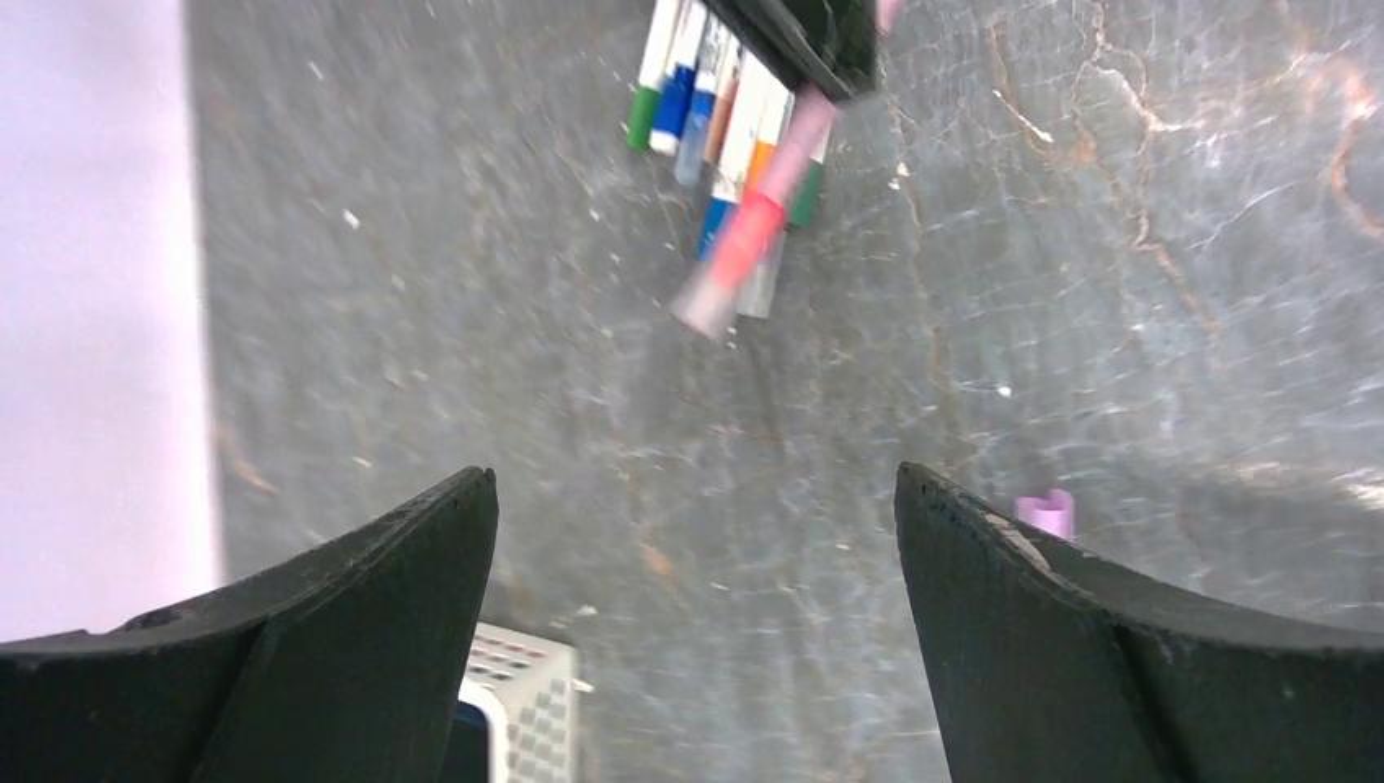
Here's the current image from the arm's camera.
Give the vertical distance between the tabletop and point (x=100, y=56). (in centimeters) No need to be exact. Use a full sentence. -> Relative to the tabletop, the height of point (x=100, y=56) is 4 centimetres.
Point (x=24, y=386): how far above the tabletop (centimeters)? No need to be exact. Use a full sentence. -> Measured up from the tabletop, point (x=24, y=386) is at 9 centimetres.
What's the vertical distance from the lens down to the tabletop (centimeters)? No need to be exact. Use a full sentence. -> The camera is 34 centimetres above the tabletop.
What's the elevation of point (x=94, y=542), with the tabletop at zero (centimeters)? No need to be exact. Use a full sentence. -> Point (x=94, y=542) is 6 centimetres above the tabletop.
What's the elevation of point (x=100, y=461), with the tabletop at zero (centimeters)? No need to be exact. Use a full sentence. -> Measured up from the tabletop, point (x=100, y=461) is at 6 centimetres.
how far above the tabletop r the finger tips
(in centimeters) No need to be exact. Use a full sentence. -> To bring its tips level with the tabletop, the hand must descend 21 centimetres.
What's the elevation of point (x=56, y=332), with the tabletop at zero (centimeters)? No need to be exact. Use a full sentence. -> Measured up from the tabletop, point (x=56, y=332) is at 7 centimetres.
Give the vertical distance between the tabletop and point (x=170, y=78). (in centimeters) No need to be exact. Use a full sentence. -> Relative to the tabletop, the height of point (x=170, y=78) is 0 centimetres.
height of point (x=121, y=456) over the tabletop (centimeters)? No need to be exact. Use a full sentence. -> Point (x=121, y=456) is 4 centimetres above the tabletop.
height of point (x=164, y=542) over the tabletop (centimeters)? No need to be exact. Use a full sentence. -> Point (x=164, y=542) is 2 centimetres above the tabletop.
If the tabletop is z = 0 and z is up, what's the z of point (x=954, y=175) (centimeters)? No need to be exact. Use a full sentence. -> Relative to the tabletop, the height of point (x=954, y=175) is 0 centimetres.
